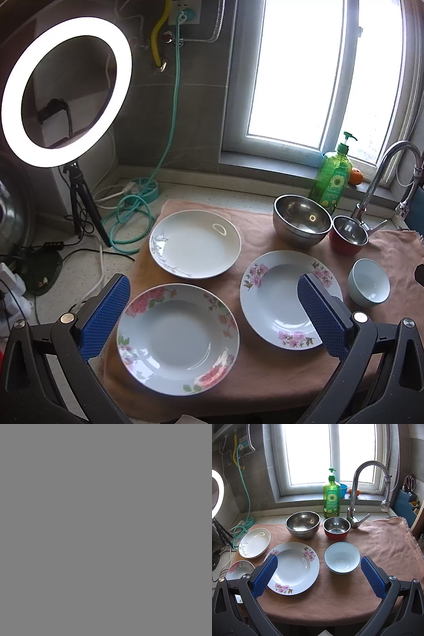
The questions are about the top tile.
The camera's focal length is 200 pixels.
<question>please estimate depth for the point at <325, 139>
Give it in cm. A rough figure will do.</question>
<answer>approx. 62 cm</answer>
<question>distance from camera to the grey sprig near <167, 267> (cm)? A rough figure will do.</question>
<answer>approx. 35 cm</answer>
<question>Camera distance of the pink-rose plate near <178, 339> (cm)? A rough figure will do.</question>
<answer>approx. 26 cm</answer>
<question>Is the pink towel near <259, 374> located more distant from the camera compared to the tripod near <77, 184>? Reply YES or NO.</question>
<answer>NO</answer>
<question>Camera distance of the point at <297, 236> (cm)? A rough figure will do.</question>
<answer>approx. 38 cm</answer>
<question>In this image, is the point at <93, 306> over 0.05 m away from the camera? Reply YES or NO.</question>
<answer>YES</answer>
